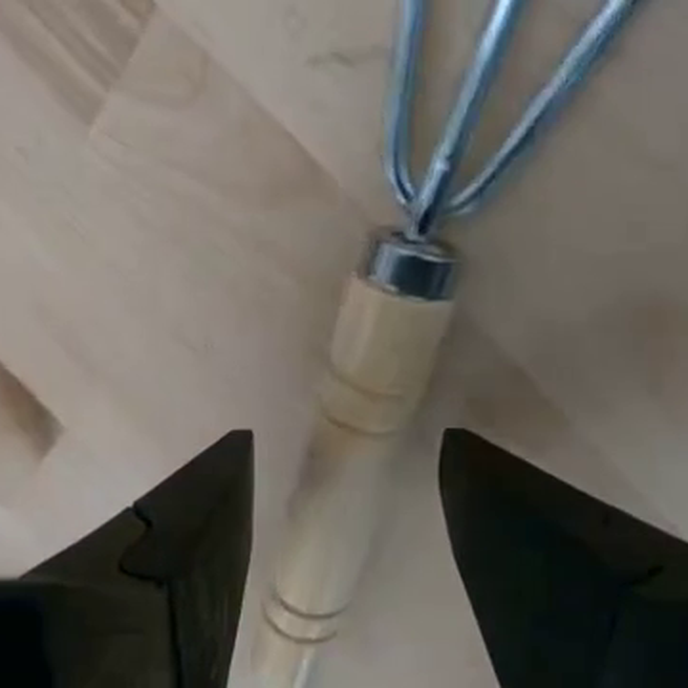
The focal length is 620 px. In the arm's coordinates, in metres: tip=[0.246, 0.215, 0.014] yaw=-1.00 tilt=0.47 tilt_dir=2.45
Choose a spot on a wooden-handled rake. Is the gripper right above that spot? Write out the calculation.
Wooden-handled rake: at (369, 364)
Going straight down, the gripper lands at: (343, 455)
Gap right in the image: about 0.003 m
Gap up in the image: about 0.018 m
Image right, in the arm's axes = (cos(yaw), sin(yaw)) = (cos(-1.00), sin(-1.00)) = (0.540, -0.841)
Image up, in the arm's axes = (-sin(yaw), cos(yaw)) = (0.841, 0.540)
Move = gap right * image right + gap up * image up = 0.003 * (0.540, -0.841) + 0.018 * (0.841, 0.540) = (0.017, 0.007) m
Goal = tip + move = (0.246, 0.215) + (0.017, 0.007) = (0.263, 0.222) m
Distance to move = sqrt(0.017^2 + 0.007^2) = 0.018 m
Lined up (within 0.02 m)? 0.018 < 0.02, so yes
